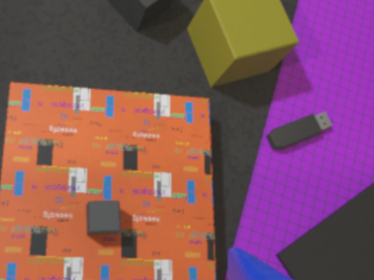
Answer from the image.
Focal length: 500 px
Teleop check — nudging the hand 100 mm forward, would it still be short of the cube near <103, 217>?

Yes

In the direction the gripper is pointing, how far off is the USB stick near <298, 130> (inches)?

That'd be 8.4 in.

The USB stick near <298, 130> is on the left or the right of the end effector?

Easy: right.

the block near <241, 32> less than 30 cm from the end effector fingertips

Yes

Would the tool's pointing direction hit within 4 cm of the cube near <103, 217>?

Yes

